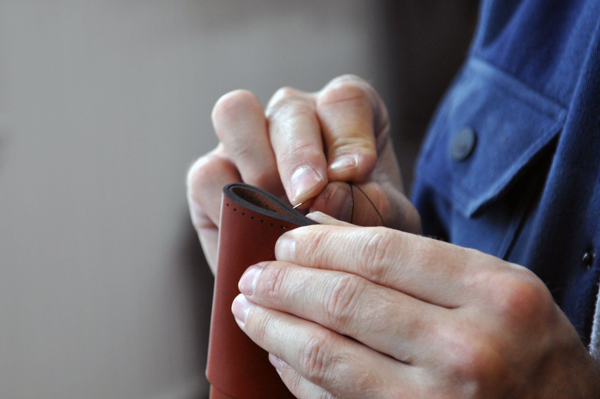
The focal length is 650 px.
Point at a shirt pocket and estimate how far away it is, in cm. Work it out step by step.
Position in the image: (487, 157)
Opposite edges: (469, 247), (503, 72)
Apparent size = sqrt((503 - 469)**2 + (247 - 72)**2) = 178 px
Physical size ~ 10.5 cm
Depth = focal length * physical size / apparent size = 650 * 10.5 / 178 = 38.3 cm
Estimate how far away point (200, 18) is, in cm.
44.1
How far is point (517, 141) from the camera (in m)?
0.362
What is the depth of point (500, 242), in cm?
36.6
